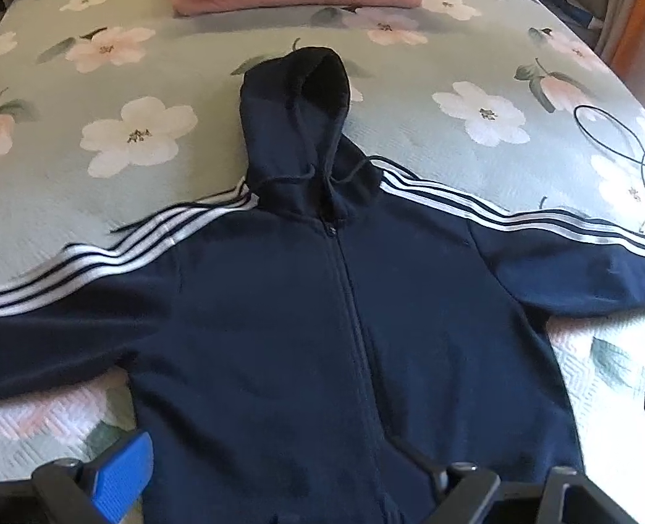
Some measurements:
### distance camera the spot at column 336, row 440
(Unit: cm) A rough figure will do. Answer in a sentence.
The range from the camera to the spot at column 336, row 440 is 44 cm.

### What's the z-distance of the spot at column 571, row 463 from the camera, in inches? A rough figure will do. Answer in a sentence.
Relative to the camera, the spot at column 571, row 463 sits at a depth of 17 in.

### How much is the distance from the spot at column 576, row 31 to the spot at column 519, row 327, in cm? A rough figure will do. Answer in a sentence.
The segment joining the spot at column 576, row 31 and the spot at column 519, row 327 has a length of 171 cm.

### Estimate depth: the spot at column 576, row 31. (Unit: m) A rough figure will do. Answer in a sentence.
The depth of the spot at column 576, row 31 is 1.56 m.

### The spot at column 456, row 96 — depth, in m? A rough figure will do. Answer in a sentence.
Looking through the camera, the spot at column 456, row 96 is about 0.84 m away.

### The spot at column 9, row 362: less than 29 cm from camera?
no

